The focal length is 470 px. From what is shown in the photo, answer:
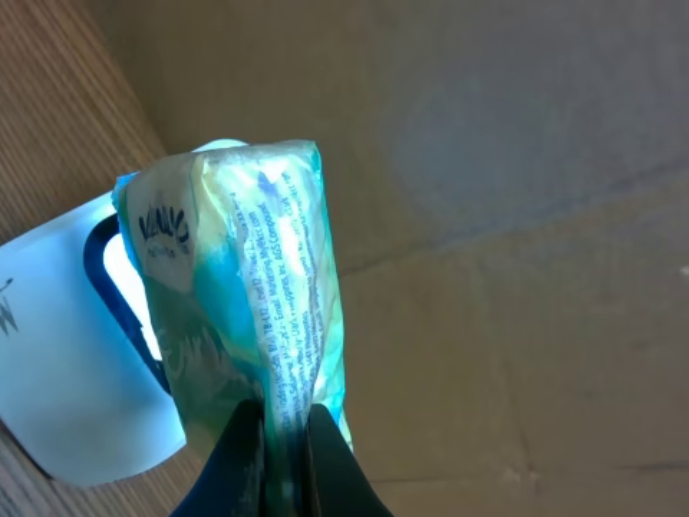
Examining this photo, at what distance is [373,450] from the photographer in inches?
12.21

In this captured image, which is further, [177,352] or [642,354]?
[642,354]

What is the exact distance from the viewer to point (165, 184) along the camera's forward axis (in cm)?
8.5

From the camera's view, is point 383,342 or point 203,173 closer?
point 203,173

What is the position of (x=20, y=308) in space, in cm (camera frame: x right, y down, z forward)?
(-10.3, 1.6, 13.7)

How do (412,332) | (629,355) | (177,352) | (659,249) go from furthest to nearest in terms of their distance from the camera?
(412,332) → (629,355) → (659,249) → (177,352)

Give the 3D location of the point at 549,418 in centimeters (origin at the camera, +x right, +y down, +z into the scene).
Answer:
(10.6, 8.4, 25.4)

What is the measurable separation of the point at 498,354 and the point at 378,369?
0.07m

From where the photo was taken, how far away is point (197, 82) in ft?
0.87

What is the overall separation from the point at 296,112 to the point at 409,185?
72 millimetres

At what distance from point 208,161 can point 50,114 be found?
188 mm

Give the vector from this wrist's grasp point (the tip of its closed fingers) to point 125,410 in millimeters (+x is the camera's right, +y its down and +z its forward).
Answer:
(-62, 16, 53)

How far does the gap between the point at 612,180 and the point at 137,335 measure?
0.644ft

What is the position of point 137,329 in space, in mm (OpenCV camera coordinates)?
(-68, 23, 147)

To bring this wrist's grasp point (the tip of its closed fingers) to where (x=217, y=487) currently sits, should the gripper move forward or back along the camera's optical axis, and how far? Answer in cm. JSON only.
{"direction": "back", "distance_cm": 3.4}

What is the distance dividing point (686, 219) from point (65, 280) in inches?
9.20

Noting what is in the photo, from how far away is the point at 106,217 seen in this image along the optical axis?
14.7 centimetres

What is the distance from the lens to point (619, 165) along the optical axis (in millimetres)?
202

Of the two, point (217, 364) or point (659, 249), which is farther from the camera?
point (659, 249)

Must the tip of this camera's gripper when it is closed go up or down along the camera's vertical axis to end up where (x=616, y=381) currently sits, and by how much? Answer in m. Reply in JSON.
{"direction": "down", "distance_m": 0.024}

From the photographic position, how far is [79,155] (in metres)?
0.22

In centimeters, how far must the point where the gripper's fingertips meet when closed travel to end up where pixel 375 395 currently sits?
20.7

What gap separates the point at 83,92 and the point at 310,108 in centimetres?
12.2

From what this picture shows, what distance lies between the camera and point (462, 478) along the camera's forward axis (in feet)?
0.95

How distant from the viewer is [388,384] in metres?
0.29

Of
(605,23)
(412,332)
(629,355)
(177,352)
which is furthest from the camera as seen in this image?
(412,332)

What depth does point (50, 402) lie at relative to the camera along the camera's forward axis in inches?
5.78
